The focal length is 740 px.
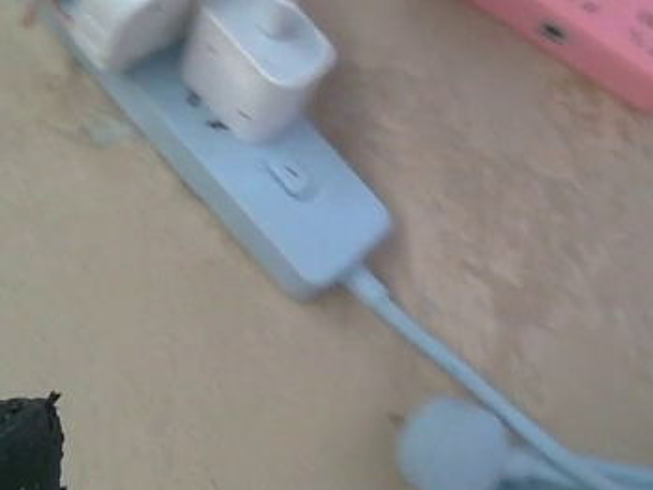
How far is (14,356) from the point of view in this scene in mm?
242

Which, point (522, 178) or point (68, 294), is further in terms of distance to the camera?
point (522, 178)

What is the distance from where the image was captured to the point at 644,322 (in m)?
0.327

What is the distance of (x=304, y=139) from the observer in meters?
0.269

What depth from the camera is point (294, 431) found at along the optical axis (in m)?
0.262

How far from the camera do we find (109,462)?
0.241 m

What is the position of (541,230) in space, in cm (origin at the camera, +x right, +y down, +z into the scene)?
(9.7, -0.6, 32.5)

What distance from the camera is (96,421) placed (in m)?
0.243

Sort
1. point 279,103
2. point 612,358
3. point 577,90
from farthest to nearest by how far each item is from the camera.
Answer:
point 577,90, point 612,358, point 279,103

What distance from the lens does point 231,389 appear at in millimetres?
260

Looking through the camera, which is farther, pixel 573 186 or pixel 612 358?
pixel 573 186

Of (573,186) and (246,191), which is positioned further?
(573,186)

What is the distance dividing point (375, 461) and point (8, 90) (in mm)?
187

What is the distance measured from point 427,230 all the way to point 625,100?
14.5 centimetres

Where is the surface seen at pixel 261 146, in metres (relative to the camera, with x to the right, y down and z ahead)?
(-0.023, -0.035, 0.262)

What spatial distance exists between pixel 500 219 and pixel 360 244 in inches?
3.43

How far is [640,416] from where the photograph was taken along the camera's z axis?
310mm

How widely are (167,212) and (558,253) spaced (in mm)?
170

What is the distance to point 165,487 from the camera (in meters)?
0.244

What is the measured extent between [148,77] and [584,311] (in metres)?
0.206

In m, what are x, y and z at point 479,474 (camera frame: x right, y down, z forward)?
(0.051, 0.075, 0.244)

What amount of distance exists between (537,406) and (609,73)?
0.172m

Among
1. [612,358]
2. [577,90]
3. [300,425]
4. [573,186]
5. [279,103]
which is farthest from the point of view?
[577,90]
